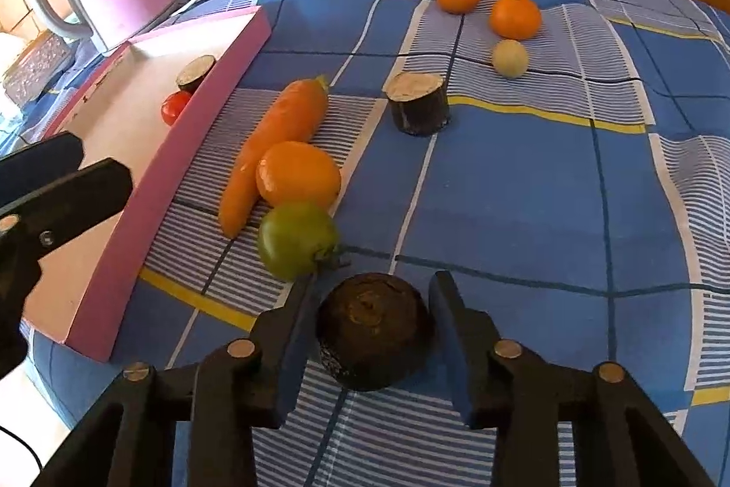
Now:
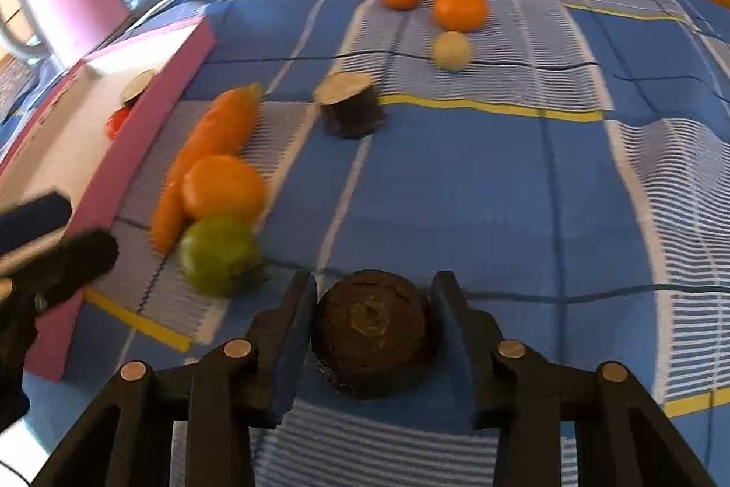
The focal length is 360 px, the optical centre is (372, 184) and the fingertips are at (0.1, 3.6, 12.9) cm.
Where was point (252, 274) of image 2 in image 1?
[332, 259]
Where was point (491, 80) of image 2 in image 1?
[545, 89]
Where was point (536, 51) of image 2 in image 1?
[585, 63]
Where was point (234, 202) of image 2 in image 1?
[311, 189]
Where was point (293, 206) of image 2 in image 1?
[364, 197]
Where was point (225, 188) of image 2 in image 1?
[302, 175]
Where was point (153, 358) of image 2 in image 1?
[213, 339]
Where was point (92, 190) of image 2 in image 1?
[154, 170]
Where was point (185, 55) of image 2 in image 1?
[243, 43]
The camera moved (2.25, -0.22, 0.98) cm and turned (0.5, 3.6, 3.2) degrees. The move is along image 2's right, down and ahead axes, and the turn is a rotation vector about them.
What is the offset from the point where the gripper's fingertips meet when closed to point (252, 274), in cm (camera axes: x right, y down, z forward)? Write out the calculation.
Same point in image 1: (332, 259)
Lens distortion: too large to triangulate
Estimated depth ≈ 12.6 cm
Right of the camera ≈ -4.5 cm
Down from the camera ≈ 3.4 cm
Offset = (right, down, depth) - fingertips = (-4.5, 3.4, 12.6) - (0.1, 3.6, 12.9) = (-4.6, -0.2, -0.3) cm
If I closed now, would that point be between the fingertips? maybe
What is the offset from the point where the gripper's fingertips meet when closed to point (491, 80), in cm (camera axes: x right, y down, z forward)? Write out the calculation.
Same point in image 1: (545, 89)
Lens distortion: too large to triangulate
Estimated depth ≈ 20.1 cm
Right of the camera ≈ 7.1 cm
Down from the camera ≈ -6.2 cm
Offset = (right, down, depth) - fingertips = (7.1, -6.2, 20.1) - (0.1, 3.6, 12.9) = (7.0, -9.8, 7.2) cm
If I closed now, would that point be between the fingertips? no
